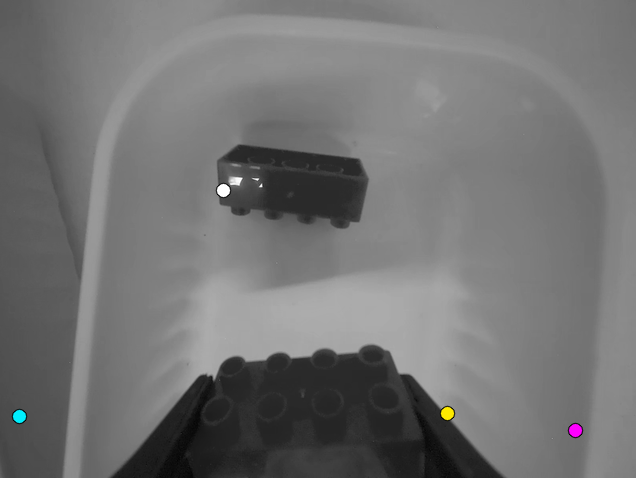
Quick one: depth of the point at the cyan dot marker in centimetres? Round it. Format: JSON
{"result_cm": 9}
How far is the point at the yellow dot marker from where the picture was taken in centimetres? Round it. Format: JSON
{"result_cm": 14}
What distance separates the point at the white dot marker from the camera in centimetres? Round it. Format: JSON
{"result_cm": 11}
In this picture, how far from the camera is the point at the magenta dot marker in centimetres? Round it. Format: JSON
{"result_cm": 9}
